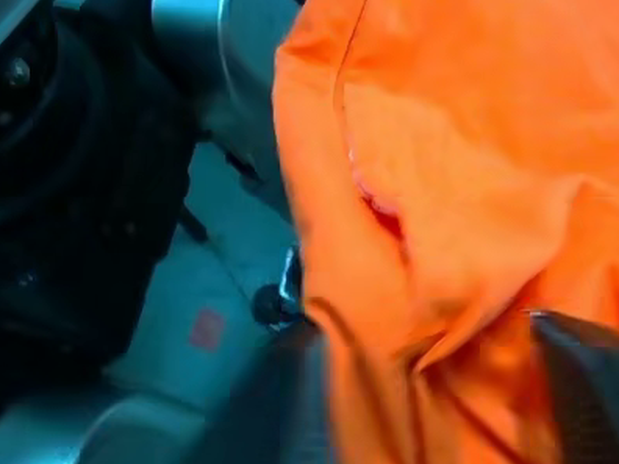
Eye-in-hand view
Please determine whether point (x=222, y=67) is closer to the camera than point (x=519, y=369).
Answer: no
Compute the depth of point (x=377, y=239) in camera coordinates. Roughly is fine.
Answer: 0.11 m
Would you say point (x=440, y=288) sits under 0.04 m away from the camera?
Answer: no
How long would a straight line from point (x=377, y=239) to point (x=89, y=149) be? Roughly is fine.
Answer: 0.19 m
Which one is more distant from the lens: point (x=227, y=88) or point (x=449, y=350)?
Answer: point (x=227, y=88)
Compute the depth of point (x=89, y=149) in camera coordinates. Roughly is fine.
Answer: 0.26 m
